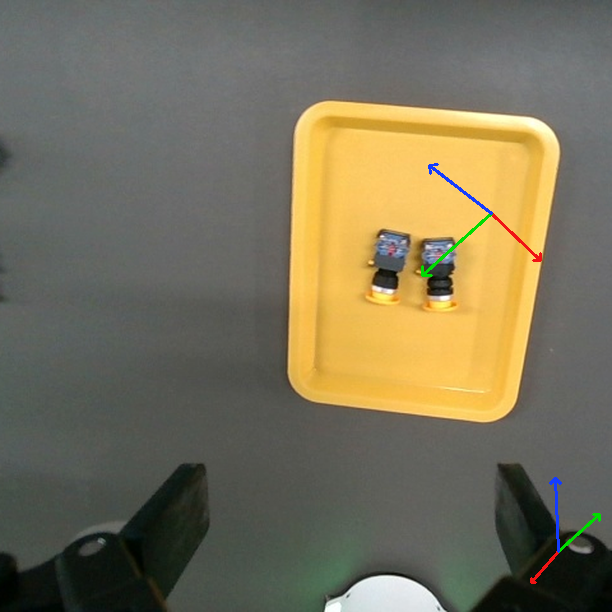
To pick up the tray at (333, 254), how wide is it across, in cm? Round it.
27
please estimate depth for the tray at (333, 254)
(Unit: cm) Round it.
56
